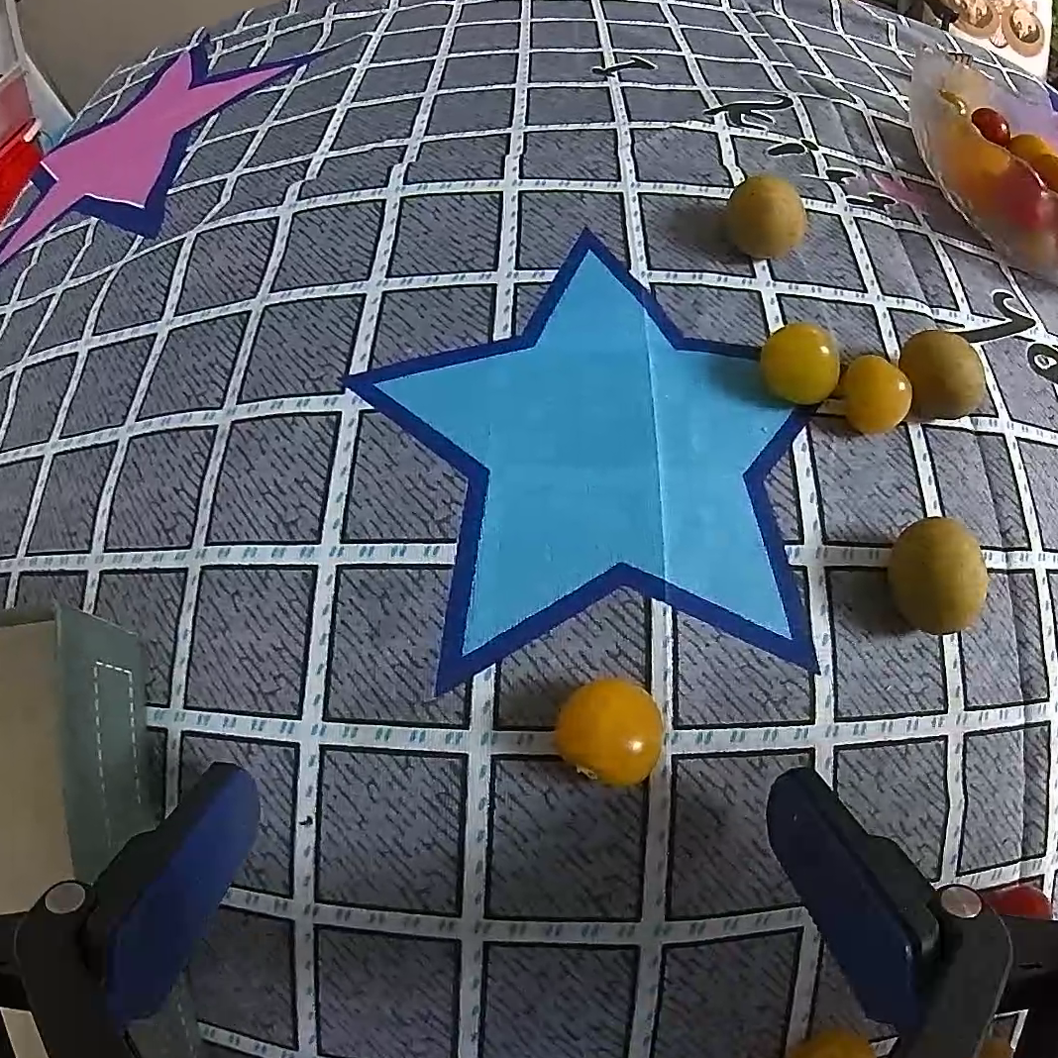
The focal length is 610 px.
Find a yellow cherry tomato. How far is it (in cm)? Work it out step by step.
Position in the image: (610, 722)
Edge pixels: (563, 706), (660, 751)
Size in pixels = √((660 − 563)² + (751 − 706)²) = 107 px
True size ≈ 2.1 cm
Distance = focal length × true size ÷ size in pixels = 610 × 2.1 ÷ 107 = 12.0 cm
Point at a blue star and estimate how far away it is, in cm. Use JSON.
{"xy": [615, 445], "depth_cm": 14.6}
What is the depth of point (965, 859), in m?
0.112
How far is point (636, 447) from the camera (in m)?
0.146
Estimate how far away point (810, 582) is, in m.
0.134
